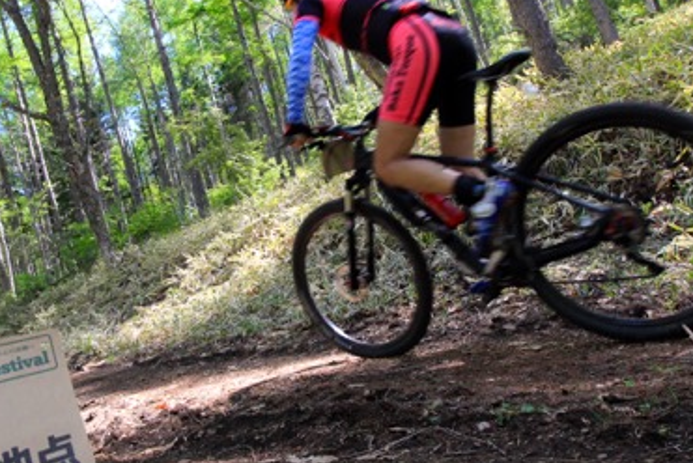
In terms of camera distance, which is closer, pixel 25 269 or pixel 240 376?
pixel 240 376

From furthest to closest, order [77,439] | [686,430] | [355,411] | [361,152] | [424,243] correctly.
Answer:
1. [424,243]
2. [361,152]
3. [355,411]
4. [686,430]
5. [77,439]

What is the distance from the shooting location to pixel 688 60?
5.44 meters

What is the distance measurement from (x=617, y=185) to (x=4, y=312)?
1316cm

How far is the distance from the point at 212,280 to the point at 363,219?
5.29 meters

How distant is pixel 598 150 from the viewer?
5.13 metres

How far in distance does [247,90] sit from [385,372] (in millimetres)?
27529

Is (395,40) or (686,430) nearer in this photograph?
(686,430)

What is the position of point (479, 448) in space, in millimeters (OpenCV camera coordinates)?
(447, 761, 2267)

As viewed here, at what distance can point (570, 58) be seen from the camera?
837 centimetres

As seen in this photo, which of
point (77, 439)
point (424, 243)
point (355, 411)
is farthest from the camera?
point (424, 243)

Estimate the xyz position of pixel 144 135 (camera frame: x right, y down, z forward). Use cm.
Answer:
(-1164, -550, 3489)

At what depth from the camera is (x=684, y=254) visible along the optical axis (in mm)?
3979

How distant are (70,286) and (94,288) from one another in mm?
1786

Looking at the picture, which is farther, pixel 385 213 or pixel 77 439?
pixel 385 213

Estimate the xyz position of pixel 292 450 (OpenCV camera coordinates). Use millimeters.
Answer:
(-237, 922, 2616)

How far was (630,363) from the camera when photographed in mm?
2822

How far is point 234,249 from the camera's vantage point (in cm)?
909

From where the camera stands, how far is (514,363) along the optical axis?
3183mm

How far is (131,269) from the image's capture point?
11.0 meters

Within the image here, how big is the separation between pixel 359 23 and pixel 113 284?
922 cm

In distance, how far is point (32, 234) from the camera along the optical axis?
20.3m

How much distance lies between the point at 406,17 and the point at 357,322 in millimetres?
2422
